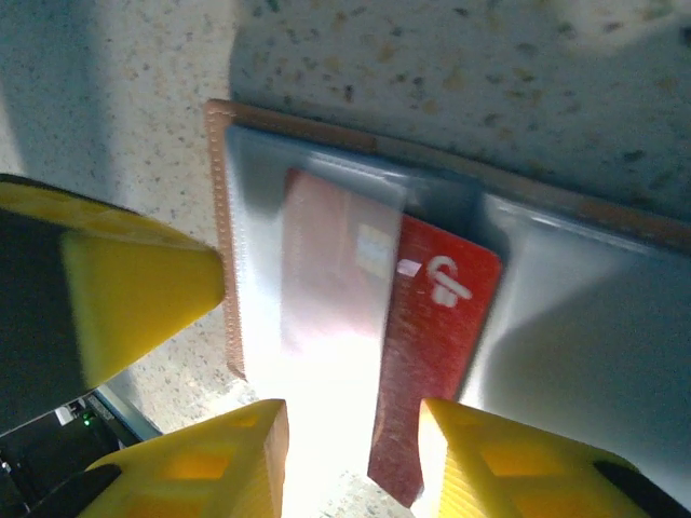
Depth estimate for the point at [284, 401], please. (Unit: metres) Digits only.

0.088

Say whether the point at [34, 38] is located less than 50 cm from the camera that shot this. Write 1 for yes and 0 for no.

1

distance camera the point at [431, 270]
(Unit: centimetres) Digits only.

7.5

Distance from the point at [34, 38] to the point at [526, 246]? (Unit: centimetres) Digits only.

23.7

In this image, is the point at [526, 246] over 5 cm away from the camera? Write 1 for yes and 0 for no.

1

